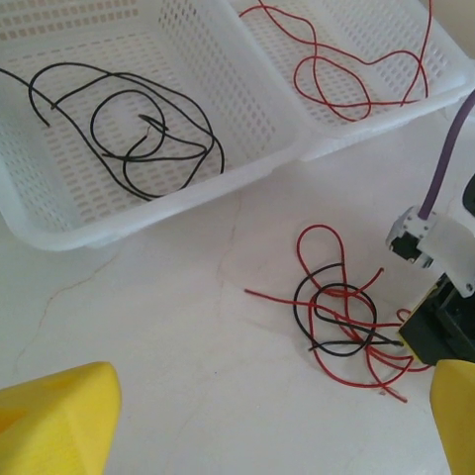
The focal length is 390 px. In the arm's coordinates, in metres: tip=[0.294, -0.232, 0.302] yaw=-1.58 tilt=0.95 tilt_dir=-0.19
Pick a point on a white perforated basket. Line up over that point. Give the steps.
White perforated basket: pixel (57, 198)
Going straight down, the gripper lands at: (200, 422)
Offset right in the image: about -0.152 m
Offset up in the image: about 0.195 m
Image right, in the arm's axes = (cos(yaw), sin(yaw)) = (cos(-1.58), sin(-1.58)) = (-0.009, -1.000)
Image up, in the arm's axes = (-sin(yaw), cos(yaw)) = (1.000, -0.009)
Move = offset right * image right + offset up * image up = -0.152 * (-0.009, -1.000) + 0.195 * (1.000, -0.009) = (0.196, 0.150) m
Target = tip + move = (0.294, -0.232) + (0.196, 0.150) = (0.490, -0.082) m
Distance to move = sqrt(0.196^2 + 0.150^2) = 0.247 m
Lined up before moving (within 0.02 m)? 0.247 >= 0.02, so no
